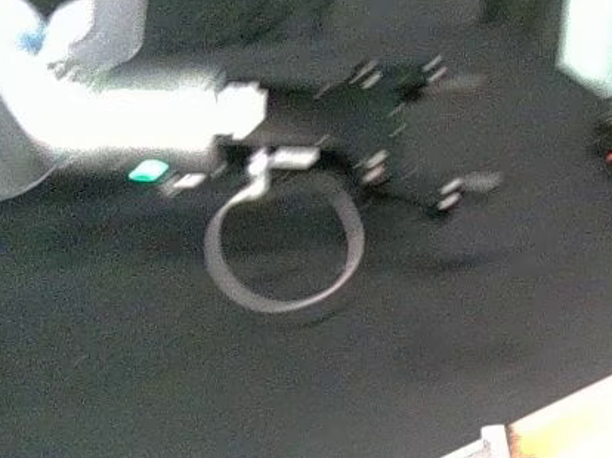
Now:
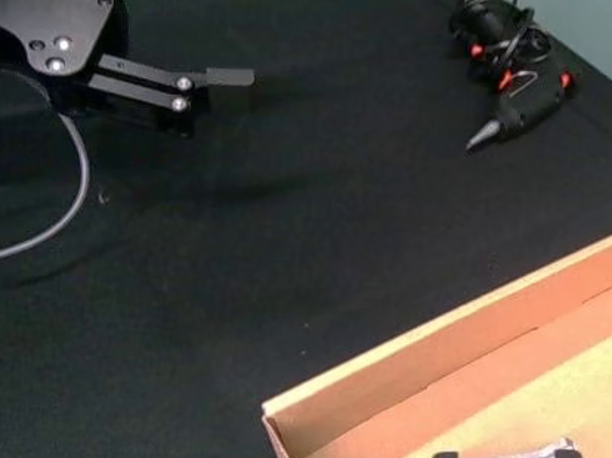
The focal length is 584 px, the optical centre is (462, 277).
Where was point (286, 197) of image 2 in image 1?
[477, 269]
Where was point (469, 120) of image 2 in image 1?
out of view
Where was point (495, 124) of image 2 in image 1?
out of view
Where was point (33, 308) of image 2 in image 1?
[305, 346]
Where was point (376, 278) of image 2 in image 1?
[558, 336]
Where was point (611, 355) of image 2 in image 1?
out of view
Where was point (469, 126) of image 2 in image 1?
out of view
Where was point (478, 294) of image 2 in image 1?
out of view
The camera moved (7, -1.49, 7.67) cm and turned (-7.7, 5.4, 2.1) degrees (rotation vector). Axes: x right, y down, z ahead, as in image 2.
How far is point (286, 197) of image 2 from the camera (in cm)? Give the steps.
Match in image 1: (477, 269)
Lens distortion: small
Without the rotation = (477, 269) rotated by (7.7, -5.4, -2.1) degrees = (420, 190)
Shift in x = 420 - 286 = 134 px
Pixels from centre = 420 - 462 = -42 px
Depth = (focal length * move right - pixels from centre * move ahead) / shift = (584 * 7 - (-42) * 7.67) / 134 = (4088 - (-322.14)) / 134 = 4410.14 / 134 = 32.9 cm
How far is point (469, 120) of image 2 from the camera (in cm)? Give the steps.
Match in image 1: out of view, so can't triangulate
Estimated depth ~ 39.8 cm
